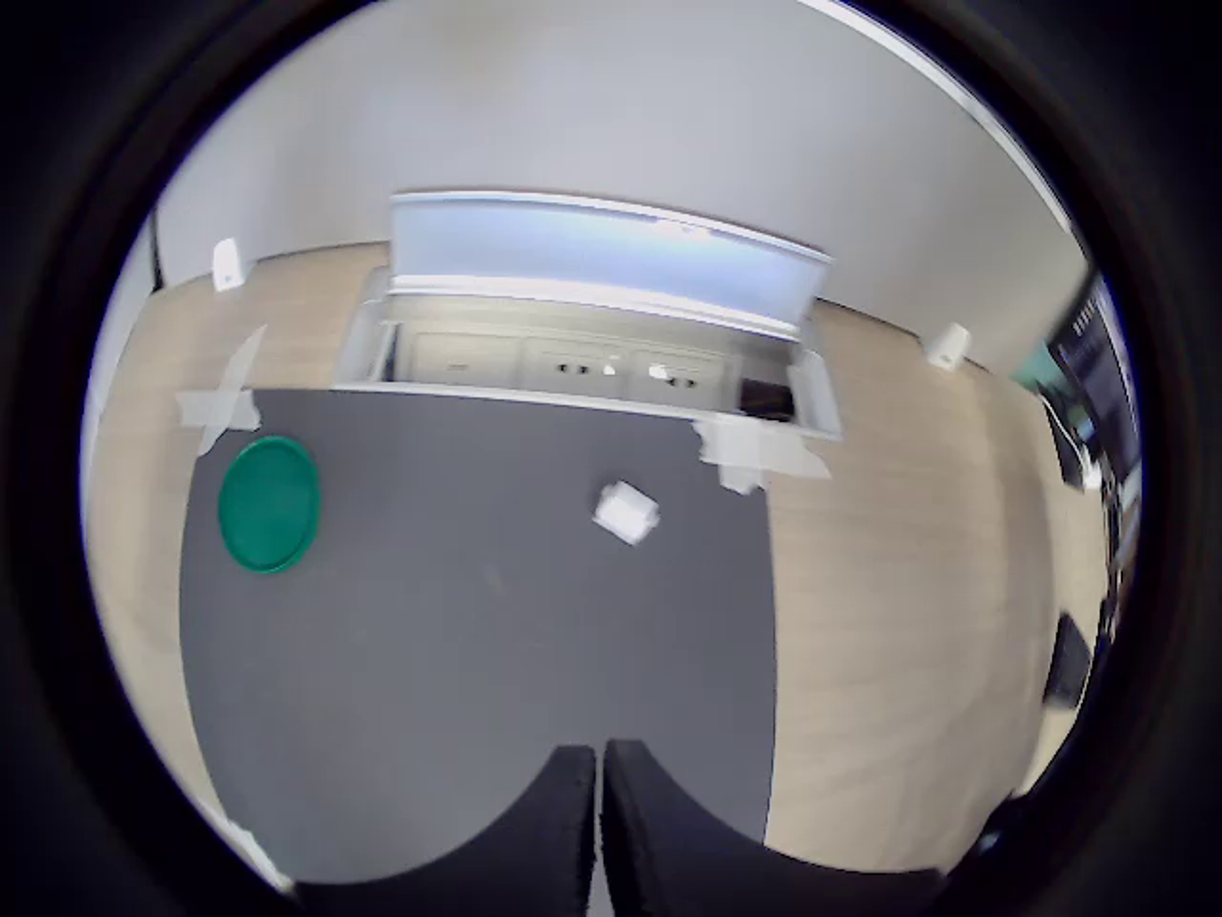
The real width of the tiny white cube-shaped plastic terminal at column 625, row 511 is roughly 1.2 in.
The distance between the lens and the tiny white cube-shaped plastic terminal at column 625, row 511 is 11.4 in.
